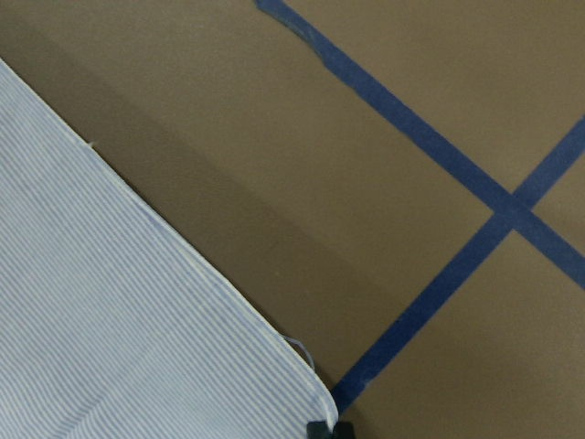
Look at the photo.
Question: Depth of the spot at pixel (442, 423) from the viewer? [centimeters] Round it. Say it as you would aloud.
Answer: Eighteen centimetres.

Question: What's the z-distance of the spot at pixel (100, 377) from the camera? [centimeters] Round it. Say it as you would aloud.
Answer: Nineteen centimetres.

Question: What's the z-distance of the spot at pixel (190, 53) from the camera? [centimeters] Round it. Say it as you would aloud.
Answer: Nineteen centimetres.

